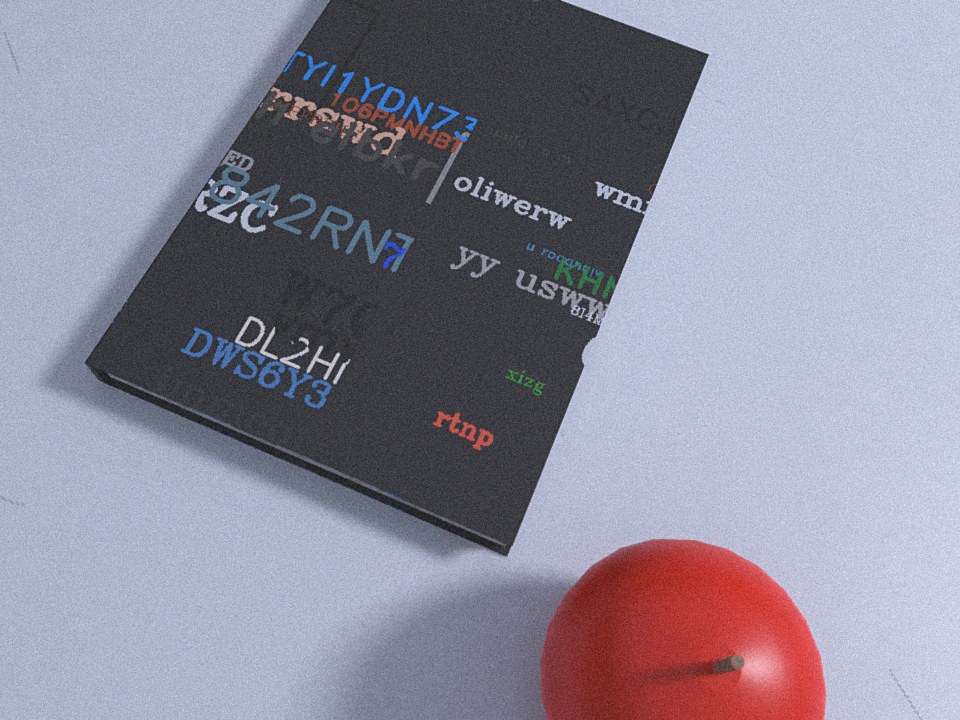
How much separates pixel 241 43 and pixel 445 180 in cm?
9.2

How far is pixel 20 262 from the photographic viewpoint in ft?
0.822

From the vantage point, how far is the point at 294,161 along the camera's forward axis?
0.256 m

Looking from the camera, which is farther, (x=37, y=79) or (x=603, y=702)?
(x=37, y=79)

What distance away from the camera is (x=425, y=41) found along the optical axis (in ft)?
0.913

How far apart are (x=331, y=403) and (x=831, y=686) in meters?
0.145

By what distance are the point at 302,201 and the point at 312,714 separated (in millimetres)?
137

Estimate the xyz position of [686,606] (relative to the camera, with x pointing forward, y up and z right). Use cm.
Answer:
(17.2, -4.8, 4.0)

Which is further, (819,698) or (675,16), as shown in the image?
(675,16)

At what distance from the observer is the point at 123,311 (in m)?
0.232

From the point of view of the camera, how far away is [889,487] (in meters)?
0.242

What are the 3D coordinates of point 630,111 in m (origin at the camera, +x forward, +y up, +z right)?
(0.273, 0.077, 0.047)

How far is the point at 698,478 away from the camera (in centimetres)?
23.9

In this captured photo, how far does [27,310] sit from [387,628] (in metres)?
0.134

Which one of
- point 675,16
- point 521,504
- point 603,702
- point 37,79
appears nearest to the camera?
point 603,702

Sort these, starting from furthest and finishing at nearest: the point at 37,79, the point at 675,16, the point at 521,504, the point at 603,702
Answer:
the point at 675,16
the point at 37,79
the point at 521,504
the point at 603,702

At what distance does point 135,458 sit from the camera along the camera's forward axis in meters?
0.230

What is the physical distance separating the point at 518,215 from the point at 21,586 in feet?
0.532

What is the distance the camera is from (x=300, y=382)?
0.748 feet

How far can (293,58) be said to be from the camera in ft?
0.891

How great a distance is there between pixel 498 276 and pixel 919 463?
0.129m

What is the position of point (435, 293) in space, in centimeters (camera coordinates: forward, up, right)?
(24.2, 1.8, -1.2)
